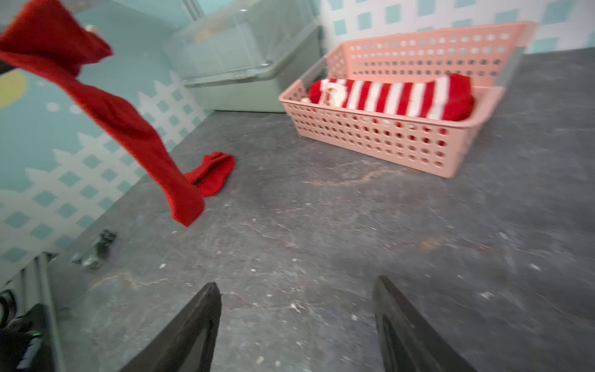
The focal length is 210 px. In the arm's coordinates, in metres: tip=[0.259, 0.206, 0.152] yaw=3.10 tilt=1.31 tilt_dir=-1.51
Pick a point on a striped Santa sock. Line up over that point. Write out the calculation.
Striped Santa sock: pixel (441, 98)
Going straight down, the gripper lands at: (349, 360)
Offset right in the image ≈ 0.184 m
Offset up in the image ≈ 0.250 m
Image right, in the arm's axes = (cos(yaw), sin(yaw)) = (cos(3.10), sin(3.10)) = (-0.999, 0.042)
Image up, in the arm's axes = (-sin(yaw), cos(yaw)) = (-0.042, -0.999)
Move = offset right * image right + offset up * image up = 0.184 * (-0.999, 0.042) + 0.250 * (-0.042, -0.999) = (-0.194, -0.242) m
New position = tip + move = (0.259, 0.206) + (-0.194, -0.242) = (0.065, -0.036) m
Length of the move = sqrt((-0.194)^2 + (-0.242)^2) = 0.310 m
Lined up to begin with (within 0.02 m)? 0.310 >= 0.02, so no
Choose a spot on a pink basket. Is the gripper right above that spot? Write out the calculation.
Pink basket: pixel (480, 52)
Going straight down, the gripper lands at: (349, 360)
Offset right in the image ≈ 0.272 m
Offset up in the image ≈ 0.324 m
Image right, in the arm's axes = (cos(yaw), sin(yaw)) = (cos(3.10), sin(3.10)) = (-0.999, 0.042)
Image up, in the arm's axes = (-sin(yaw), cos(yaw)) = (-0.042, -0.999)
Move = offset right * image right + offset up * image up = 0.272 * (-0.999, 0.042) + 0.324 * (-0.042, -0.999) = (-0.285, -0.312) m
New position = tip + move = (0.259, 0.206) + (-0.285, -0.312) = (-0.026, -0.106) m
Length of the move = sqrt((-0.285)^2 + (-0.312)^2) = 0.423 m
Lined up (within 0.02 m)? 0.423 >= 0.02, so no
